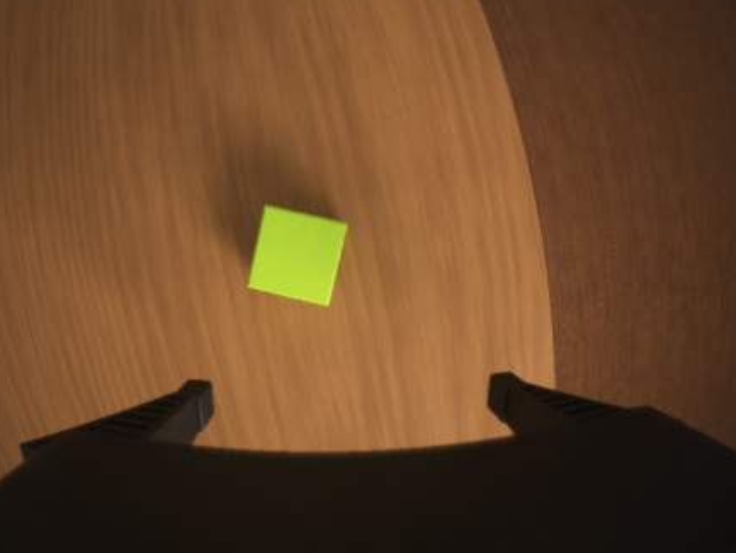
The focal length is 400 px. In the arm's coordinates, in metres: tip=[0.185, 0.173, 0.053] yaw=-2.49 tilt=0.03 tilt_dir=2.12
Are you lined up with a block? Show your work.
Block: pixel (296, 254)
Going straight down, the gripper lands at: (347, 359)
Offset right in the picture ≈ -0.022 m
Offset up in the picture ≈ 0.055 m
Picture right, in the arm's axes = (cos(yaw), sin(yaw)) = (cos(-2.49), sin(-2.49)) = (-0.795, -0.606)
Picture up, in the arm's axes = (-sin(yaw), cos(yaw)) = (0.606, -0.795)
Move = offset right · picture right + offset up · picture up = -0.022 · (-0.795, -0.606) + 0.055 · (0.606, -0.795) = (0.051, -0.030) m
New position = tip + move = (0.185, 0.173) + (0.051, -0.030) = (0.236, 0.143) m
Distance to move = √(0.051² + (-0.030)²) = 0.059 m
Lined up (within 0.02 m)? 0.059 ≥ 0.02, so no
